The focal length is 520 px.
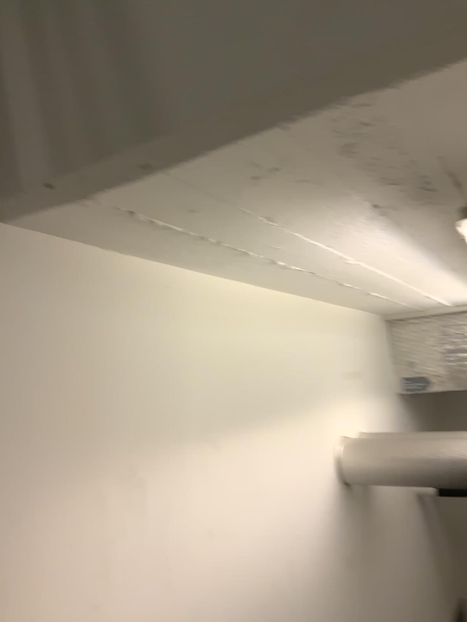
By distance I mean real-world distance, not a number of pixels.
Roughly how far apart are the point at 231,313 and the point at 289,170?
0.66 meters

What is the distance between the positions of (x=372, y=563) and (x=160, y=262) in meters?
1.50

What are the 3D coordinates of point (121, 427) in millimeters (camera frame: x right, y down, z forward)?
(-186, 207, 872)

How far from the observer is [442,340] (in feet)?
7.41

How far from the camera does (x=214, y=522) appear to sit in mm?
1072

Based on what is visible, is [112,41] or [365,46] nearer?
[365,46]

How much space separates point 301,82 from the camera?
477 millimetres

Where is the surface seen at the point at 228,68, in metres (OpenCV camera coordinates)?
(0.00, -0.24, 0.52)

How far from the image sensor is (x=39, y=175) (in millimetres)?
652

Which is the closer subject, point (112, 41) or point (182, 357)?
point (112, 41)

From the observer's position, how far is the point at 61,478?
75 cm

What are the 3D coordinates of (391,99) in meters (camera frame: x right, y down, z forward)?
(0.14, -0.18, 0.47)

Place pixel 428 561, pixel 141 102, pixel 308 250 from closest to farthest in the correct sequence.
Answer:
pixel 141 102 → pixel 308 250 → pixel 428 561

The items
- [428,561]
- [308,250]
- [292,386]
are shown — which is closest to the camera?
[308,250]

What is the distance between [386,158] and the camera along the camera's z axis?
0.59 metres

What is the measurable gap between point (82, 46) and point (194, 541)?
0.86 m

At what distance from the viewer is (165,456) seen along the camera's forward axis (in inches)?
37.8

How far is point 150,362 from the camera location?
97cm

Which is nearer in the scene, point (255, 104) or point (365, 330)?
point (255, 104)

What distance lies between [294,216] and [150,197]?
0.23 metres

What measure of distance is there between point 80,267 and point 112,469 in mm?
330

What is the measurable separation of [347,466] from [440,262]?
2.36 ft

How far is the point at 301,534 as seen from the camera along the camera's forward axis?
4.67ft
